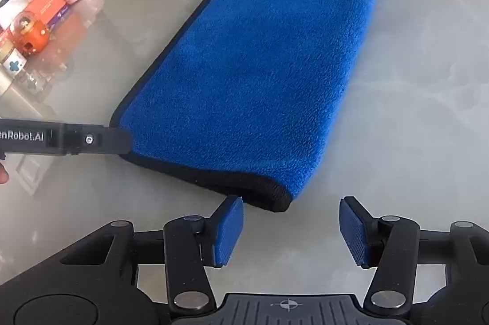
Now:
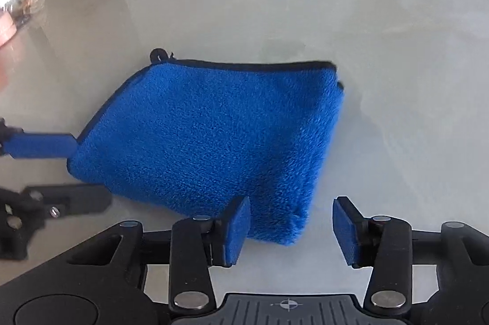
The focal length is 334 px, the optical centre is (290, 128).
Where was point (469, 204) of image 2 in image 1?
out of view
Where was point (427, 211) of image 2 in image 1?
[465, 6]
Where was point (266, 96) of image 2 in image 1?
out of view
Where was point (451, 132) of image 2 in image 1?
out of view
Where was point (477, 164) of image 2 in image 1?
out of view
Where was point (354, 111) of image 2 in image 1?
out of view
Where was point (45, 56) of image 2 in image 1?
out of view
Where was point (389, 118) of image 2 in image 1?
out of view
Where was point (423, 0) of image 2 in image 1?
out of view
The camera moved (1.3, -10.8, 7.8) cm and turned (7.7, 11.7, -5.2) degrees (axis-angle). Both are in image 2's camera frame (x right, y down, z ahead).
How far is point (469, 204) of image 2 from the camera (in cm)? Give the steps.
Match in image 1: out of view, so can't triangulate
Depth: about 19.2 cm
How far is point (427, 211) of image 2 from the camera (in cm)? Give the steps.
Match in image 1: (465, 6)
Lens distortion: too large to triangulate
Depth: about 19.4 cm
